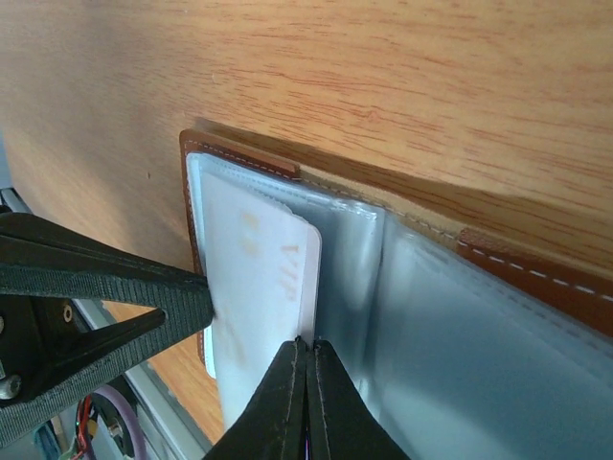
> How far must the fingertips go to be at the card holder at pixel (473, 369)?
The gap is 4.1 centimeters.
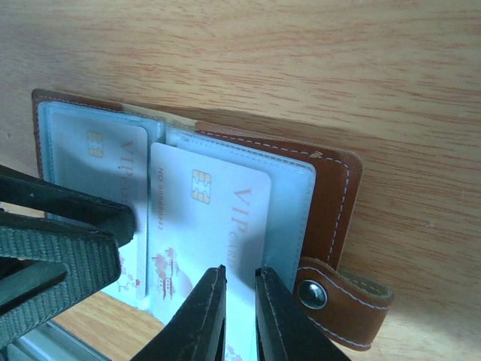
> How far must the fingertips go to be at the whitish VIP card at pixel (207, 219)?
The gap is 2.5 centimeters.
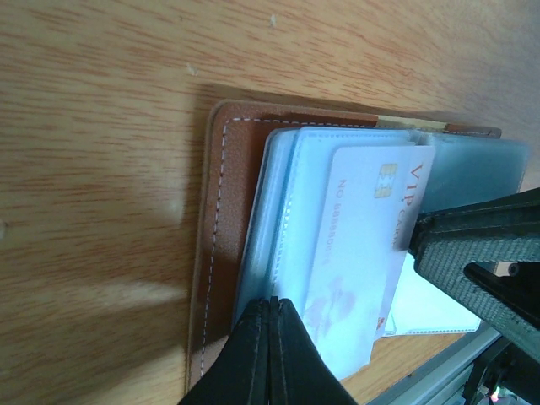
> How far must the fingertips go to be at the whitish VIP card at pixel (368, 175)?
The gap is 5.0 centimeters.
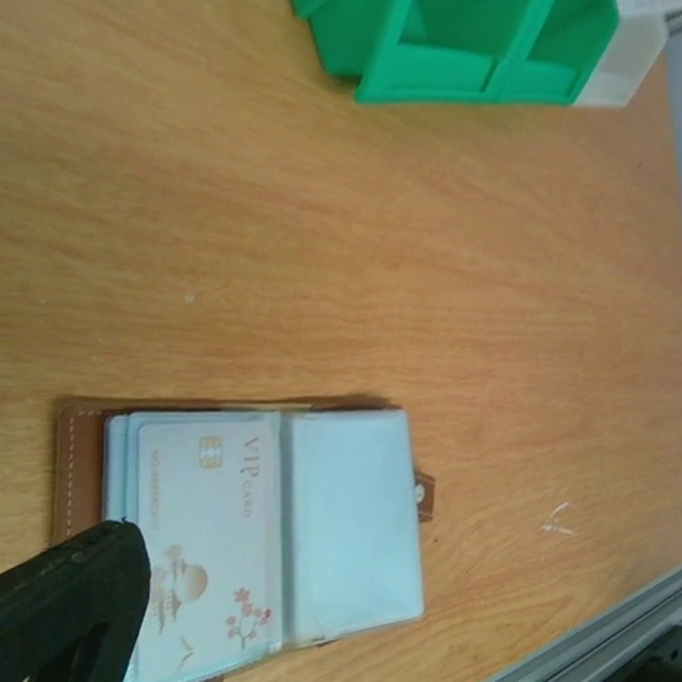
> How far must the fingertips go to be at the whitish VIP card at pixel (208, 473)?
The gap is 14.1 centimeters.
